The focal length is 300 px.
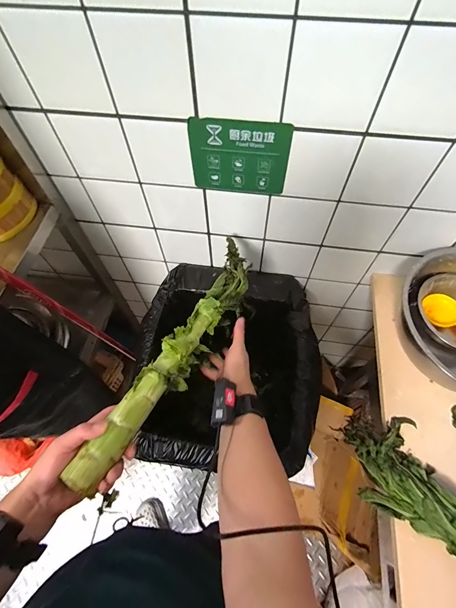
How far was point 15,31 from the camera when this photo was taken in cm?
47.4

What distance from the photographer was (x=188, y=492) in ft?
4.18

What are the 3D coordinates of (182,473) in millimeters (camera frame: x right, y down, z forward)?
(-199, 742, 1316)

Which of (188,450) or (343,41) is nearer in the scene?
(343,41)

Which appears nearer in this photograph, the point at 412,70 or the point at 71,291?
the point at 412,70

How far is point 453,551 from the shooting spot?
1.802 ft

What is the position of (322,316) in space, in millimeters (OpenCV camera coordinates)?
(349, 48, 1109)

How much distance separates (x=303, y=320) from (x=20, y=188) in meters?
0.77

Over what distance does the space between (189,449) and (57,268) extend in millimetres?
795

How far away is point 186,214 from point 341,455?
111.0cm

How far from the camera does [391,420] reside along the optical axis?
66.6 cm

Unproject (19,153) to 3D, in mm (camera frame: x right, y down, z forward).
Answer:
(-445, -321, 640)

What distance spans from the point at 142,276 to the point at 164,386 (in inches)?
26.63

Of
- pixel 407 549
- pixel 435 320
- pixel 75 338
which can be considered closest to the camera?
pixel 407 549

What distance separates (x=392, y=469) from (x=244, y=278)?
1.620ft

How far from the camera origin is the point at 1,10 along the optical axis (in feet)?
1.49

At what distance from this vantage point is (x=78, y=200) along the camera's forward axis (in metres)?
0.78

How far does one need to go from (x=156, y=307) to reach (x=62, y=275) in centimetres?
43.6

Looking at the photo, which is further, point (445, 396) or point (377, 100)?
point (445, 396)

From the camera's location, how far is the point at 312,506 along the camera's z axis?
1.13m

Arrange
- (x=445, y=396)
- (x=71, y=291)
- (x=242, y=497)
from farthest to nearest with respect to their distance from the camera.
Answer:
1. (x=71, y=291)
2. (x=445, y=396)
3. (x=242, y=497)

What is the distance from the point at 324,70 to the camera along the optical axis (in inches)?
17.93

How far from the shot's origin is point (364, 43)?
420 mm
